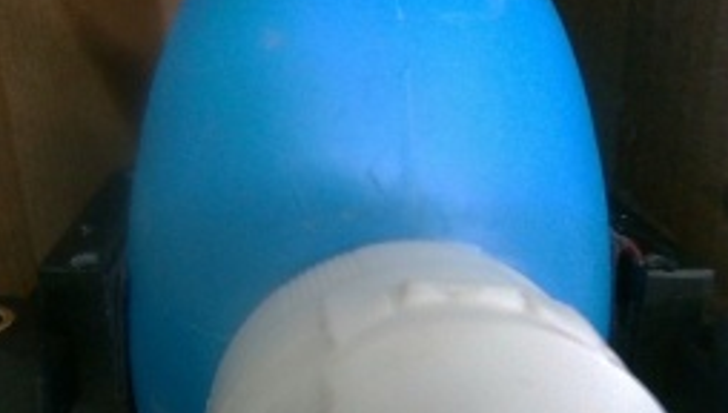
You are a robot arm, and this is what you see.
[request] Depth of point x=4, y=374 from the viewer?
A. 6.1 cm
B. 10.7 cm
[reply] A.
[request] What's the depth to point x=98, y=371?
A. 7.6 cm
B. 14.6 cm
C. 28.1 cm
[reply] A.
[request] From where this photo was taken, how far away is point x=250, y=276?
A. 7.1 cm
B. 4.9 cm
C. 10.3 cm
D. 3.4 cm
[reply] A.
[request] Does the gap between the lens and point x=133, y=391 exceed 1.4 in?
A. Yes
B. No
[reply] A.
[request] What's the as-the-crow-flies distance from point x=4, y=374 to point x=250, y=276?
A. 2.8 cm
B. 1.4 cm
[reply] A.
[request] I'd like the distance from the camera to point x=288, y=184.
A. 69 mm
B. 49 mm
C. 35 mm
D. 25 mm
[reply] A.
